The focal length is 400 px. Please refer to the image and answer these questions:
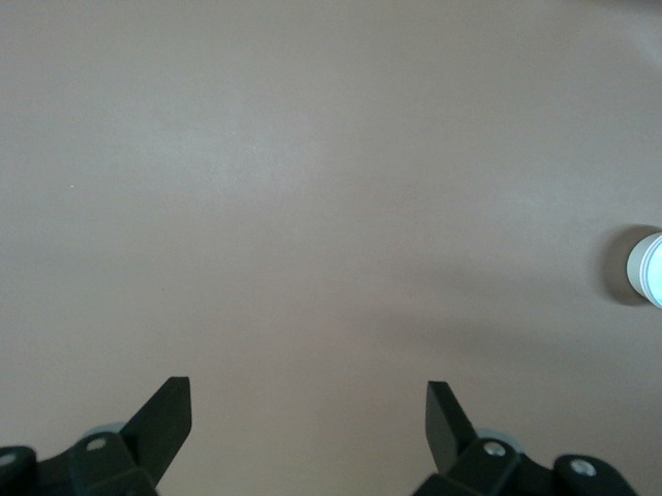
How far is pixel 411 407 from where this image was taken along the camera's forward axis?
1.985 feet

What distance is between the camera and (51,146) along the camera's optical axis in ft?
1.942

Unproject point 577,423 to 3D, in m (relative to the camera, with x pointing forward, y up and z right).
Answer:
(0.596, -0.257, 0.366)

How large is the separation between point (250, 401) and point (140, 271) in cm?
26.1

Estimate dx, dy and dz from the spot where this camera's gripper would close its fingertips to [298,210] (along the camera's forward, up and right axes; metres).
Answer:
(0.423, 0.124, -0.042)

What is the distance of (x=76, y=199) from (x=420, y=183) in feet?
1.685

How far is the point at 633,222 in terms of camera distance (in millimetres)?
570

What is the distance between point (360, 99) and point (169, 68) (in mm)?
281

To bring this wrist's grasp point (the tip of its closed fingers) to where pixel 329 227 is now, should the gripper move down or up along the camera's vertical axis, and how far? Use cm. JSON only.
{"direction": "up", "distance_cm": 9.8}

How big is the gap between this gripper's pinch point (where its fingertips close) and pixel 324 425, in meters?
0.493

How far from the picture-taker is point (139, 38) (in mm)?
574

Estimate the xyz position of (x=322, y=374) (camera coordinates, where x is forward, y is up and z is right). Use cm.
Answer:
(60.7, -18.5, -1.8)

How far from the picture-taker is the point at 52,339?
61.9cm

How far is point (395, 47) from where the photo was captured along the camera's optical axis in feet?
1.846

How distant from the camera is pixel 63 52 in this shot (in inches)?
22.80

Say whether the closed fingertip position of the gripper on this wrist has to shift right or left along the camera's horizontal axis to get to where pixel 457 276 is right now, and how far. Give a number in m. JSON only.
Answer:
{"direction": "right", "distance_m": 0.191}

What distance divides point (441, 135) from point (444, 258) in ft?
0.580

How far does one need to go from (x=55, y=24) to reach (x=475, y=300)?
0.731m

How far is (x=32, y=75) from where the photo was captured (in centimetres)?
58.4

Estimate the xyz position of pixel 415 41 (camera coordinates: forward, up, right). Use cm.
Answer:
(56.1, 29.7, 11.4)

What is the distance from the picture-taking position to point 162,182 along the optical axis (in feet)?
1.940
